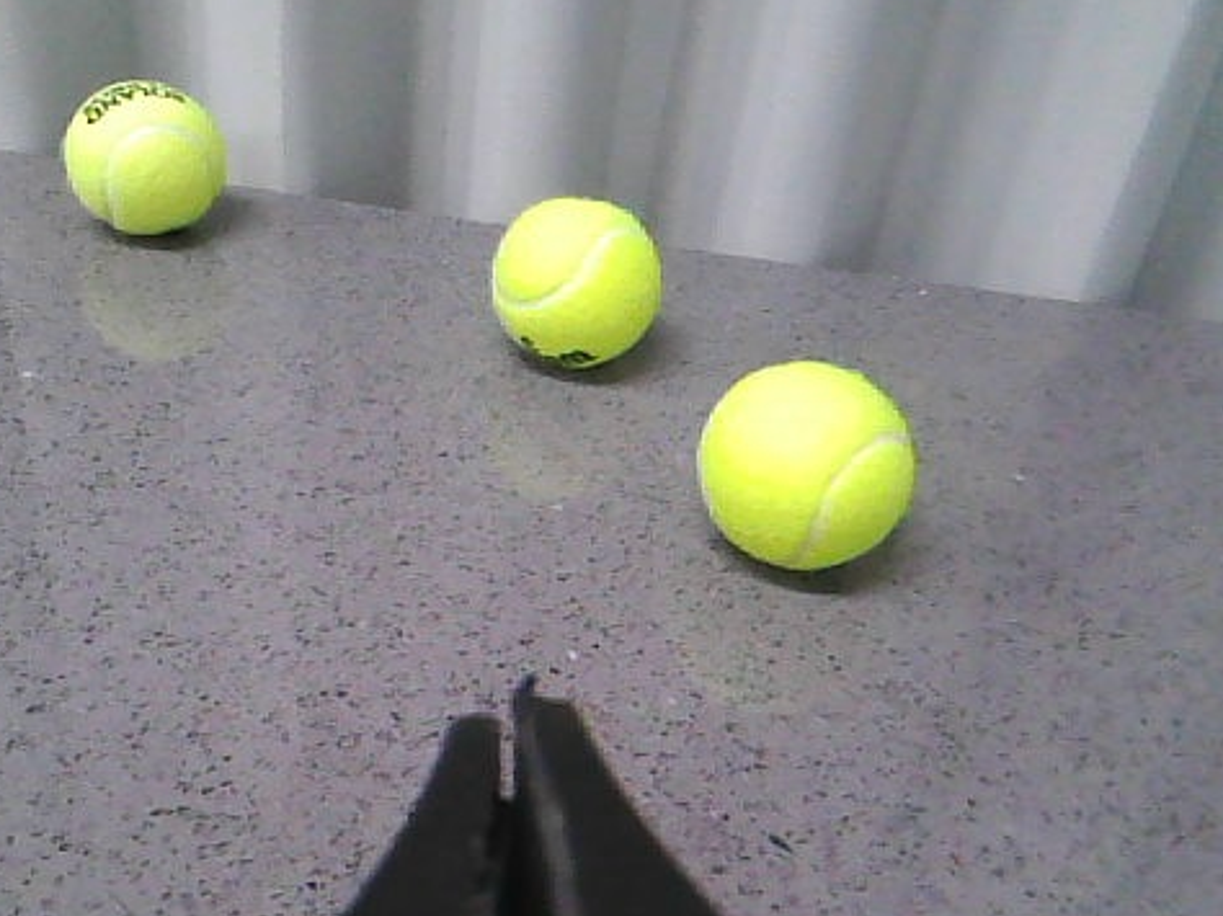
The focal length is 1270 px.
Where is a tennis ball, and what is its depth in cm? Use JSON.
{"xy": [806, 447], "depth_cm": 38.4}
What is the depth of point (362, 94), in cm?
62.2
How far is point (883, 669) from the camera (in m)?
0.381
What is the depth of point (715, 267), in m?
0.611
